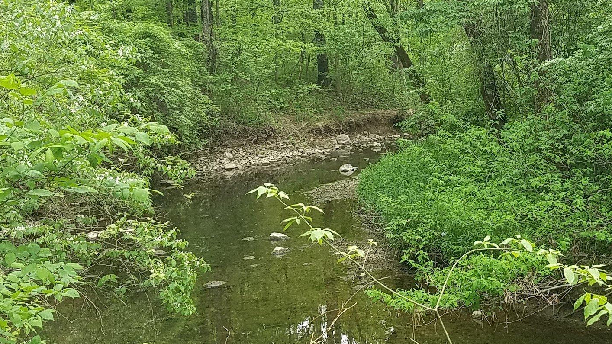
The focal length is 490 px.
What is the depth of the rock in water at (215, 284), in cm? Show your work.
Edges: (203, 285), (227, 282)
True size ≈ 39.8 cm
Apparent size = √((227 - 203)² + (285 - 282)²) = 24 px
Depth = focal length × true size / apparent size = 490 × 39.8 / 24 = 812.6 cm
